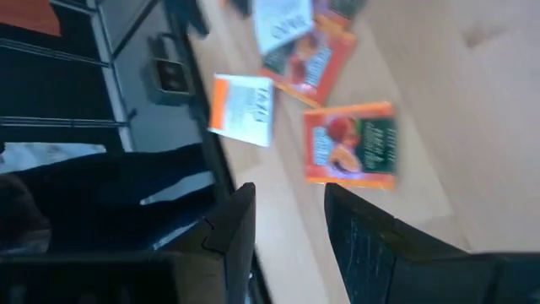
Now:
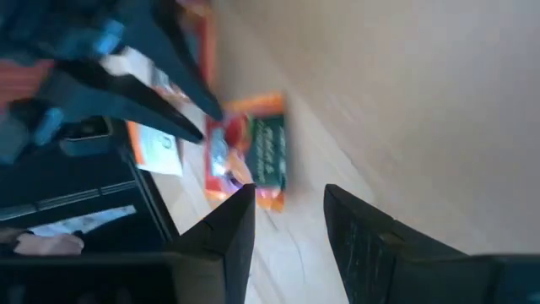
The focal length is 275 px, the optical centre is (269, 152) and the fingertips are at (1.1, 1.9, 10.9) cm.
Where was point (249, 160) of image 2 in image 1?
[358, 152]
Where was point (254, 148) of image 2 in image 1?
[362, 143]
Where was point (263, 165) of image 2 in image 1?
[372, 156]
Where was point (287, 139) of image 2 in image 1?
[396, 139]
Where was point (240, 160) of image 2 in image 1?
[347, 152]
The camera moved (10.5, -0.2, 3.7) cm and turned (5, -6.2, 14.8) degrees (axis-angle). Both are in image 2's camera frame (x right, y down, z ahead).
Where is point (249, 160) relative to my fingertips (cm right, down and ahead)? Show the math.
In image 1: (358, 152)
Lens distortion: small
With the camera's turn undone = (358, 152) rotated by (-5, 6.2, -14.8) degrees = (392, 149)
Parallax in x = 392 - 249 = 143 px
Pixels from centre = 392 - 269 = 123 px
Depth = (focal length · move right - pixels from centre · move ahead) / parallax = (275 · 10.5 - 123 · 3.7) / 143 = (2887.5 - 455.1) / 143 = 2432.4 / 143 = 17.0 cm
Right of the camera = (x - centre x) · depth / focal length = (249 - 269) · 17.0 / 275 = -1.2 cm
Down from the camera = (y - centre y) · depth / focal length = (160 - 152) · 17.0 / 275 = 0.5 cm
Offset = (right, down, depth) - fingertips = (-1.2, 0.5, 17.0) - (1.1, 1.9, 10.9) = (-2.3, -1.4, 6.1) cm
Would the fingertips close on that exact spot? no
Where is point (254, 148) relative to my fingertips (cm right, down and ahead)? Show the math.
In image 1: (362, 143)
Lens distortion: small
With the camera's turn undone = (362, 143) rotated by (-5, 6.2, -14.8) degrees = (393, 139)
Parallax in x = 393 - 254 = 139 px
Pixels from centre = 393 - 269 = 124 px
Depth = (focal length · move right - pixels from centre · move ahead) / parallax = (275 · 10.5 - 124 · 3.7) / 139 = (2887.5 - 458.8) / 139 = 2428.7 / 139 = 17.5 cm
Right of the camera = (x - centre x) · depth / focal length = (254 - 269) · 17.5 / 275 = -1.0 cm
Down from the camera = (y - centre y) · depth / focal length = (148 - 152) · 17.5 / 275 = -0.3 cm
Offset = (right, down, depth) - fingertips = (-1.0, -0.3, 17.5) - (1.1, 1.9, 10.9) = (-2.1, -2.2, 6.6) cm
Would the fingertips close on that exact spot? no
